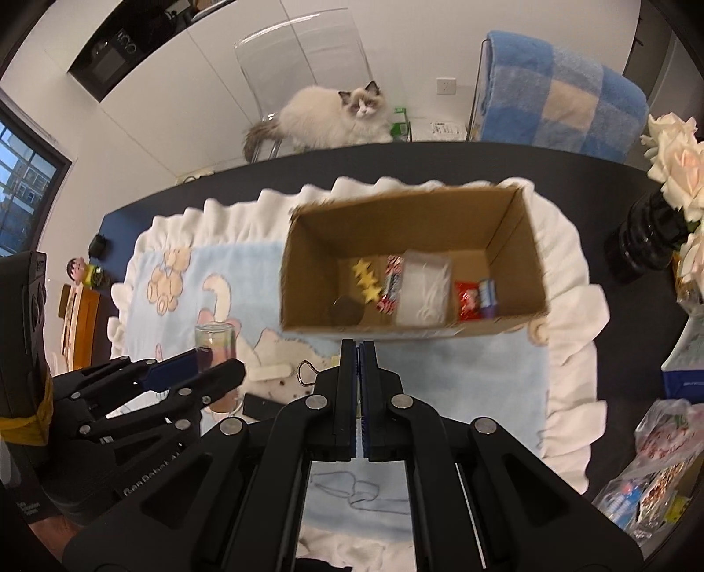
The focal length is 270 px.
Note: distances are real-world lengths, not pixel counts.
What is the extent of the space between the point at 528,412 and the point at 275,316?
0.337m

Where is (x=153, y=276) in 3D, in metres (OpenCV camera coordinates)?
(-0.388, -0.003, 0.424)

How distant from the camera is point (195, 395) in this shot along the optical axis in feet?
0.363

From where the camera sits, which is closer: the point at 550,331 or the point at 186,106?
the point at 550,331

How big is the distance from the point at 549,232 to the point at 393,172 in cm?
24.1

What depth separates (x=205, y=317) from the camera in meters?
0.371

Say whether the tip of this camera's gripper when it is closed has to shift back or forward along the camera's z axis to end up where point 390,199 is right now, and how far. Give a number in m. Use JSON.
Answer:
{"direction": "forward", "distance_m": 0.081}

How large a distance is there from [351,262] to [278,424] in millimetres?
275

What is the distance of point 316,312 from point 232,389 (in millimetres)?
124

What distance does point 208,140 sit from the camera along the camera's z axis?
130.9 cm

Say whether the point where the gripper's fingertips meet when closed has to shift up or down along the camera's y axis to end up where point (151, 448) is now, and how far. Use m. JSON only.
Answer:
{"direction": "down", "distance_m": 0.028}

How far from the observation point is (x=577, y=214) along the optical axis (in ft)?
0.956

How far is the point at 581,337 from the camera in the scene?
0.226 meters

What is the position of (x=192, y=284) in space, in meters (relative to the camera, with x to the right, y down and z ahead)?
(-0.268, 0.010, 0.395)

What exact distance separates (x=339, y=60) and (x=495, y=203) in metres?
1.065

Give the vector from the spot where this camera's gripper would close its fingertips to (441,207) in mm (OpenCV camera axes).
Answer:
(75, -98, 89)

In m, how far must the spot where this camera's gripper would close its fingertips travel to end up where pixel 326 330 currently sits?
0.064

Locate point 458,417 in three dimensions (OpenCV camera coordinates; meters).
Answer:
(0.117, 0.154, 0.255)

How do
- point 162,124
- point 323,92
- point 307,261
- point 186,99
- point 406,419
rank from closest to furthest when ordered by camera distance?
point 406,419, point 307,261, point 323,92, point 186,99, point 162,124

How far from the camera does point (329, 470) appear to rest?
0.267 m

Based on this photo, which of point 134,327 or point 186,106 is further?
point 186,106

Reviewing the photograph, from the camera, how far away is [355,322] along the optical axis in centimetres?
31.2

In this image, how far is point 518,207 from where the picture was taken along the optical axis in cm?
18.6

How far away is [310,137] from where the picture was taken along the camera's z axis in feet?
2.600

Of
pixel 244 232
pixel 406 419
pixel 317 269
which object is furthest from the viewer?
pixel 244 232

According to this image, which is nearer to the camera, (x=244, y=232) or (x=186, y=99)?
(x=244, y=232)

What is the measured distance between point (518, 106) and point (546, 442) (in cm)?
60.7
